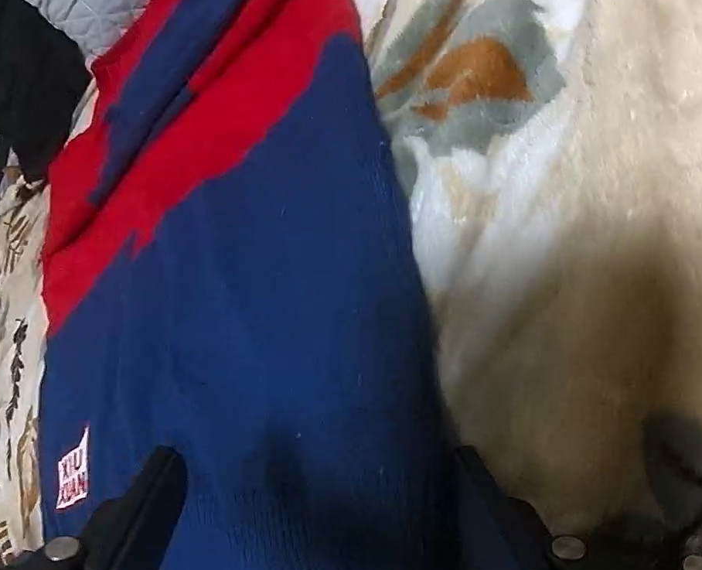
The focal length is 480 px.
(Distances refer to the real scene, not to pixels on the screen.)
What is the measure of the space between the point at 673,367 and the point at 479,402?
0.05 meters

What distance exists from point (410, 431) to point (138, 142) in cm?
32.4

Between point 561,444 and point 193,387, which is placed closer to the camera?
point 561,444

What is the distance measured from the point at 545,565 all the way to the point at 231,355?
158 millimetres

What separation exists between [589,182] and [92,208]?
1.347 feet

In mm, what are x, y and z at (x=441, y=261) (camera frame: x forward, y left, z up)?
(138, -27, 7)

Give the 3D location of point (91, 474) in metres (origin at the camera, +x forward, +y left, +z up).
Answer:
(0.279, 0.181, -0.132)

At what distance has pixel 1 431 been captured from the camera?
0.55 metres

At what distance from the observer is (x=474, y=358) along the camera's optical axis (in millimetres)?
122

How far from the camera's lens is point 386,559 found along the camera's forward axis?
0.12 meters

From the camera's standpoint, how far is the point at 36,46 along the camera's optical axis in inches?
21.60

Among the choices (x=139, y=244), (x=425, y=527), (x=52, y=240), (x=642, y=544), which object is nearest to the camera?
(x=642, y=544)

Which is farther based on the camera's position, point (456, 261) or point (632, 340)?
point (456, 261)

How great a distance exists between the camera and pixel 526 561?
0.07m

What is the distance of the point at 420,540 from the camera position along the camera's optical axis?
0.12 m

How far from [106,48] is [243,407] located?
0.48m

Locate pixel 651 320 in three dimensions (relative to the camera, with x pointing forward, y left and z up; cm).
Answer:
(8.9, -6.6, -0.6)

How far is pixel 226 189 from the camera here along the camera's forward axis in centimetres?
23.9

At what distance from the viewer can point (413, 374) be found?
5.27 inches

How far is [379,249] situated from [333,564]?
10.3 centimetres

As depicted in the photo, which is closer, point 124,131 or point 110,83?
point 124,131

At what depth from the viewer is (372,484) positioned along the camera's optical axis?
0.13 meters

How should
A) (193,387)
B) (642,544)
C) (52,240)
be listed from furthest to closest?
(52,240) → (193,387) → (642,544)
